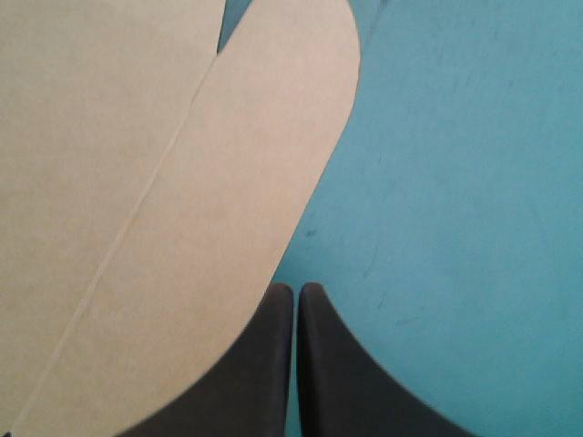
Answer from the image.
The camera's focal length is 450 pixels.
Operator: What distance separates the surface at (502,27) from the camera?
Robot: 32.7 cm.
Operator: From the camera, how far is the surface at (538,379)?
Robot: 29.9 cm.
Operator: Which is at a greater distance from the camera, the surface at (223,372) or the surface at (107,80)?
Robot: The surface at (107,80).
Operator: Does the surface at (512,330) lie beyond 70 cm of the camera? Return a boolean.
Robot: False
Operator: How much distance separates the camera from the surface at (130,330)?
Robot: 28.0 cm.
